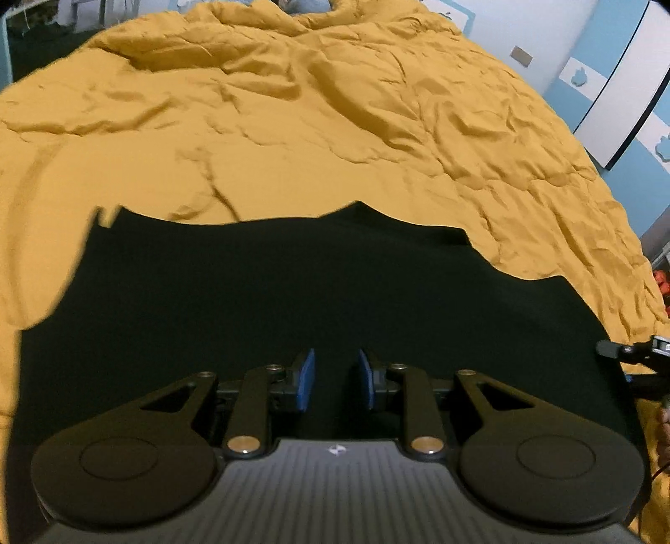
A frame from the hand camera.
Of the point at <513, 236> and the point at <472, 453>, which is a longer way from the camera?
It's the point at <513, 236>.
Is the point at <114, 160> further away from the camera than the point at <69, 296>? Return a boolean.
true
camera to the point at <185, 291> distance pls
No need to be exact.
165 mm from the camera.
